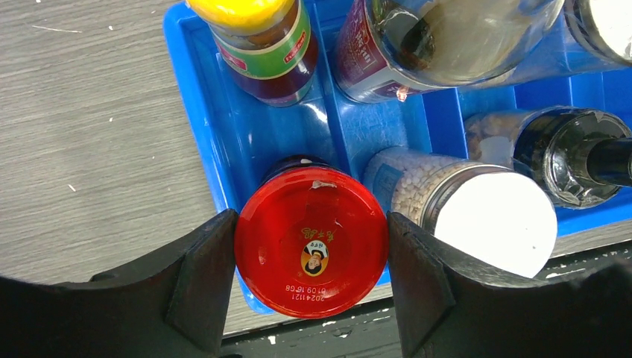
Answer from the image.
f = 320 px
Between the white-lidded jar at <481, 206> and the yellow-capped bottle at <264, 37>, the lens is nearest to the yellow-capped bottle.
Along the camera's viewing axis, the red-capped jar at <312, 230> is 0.134 m out.
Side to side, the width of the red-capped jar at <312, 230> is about 0.064 m.
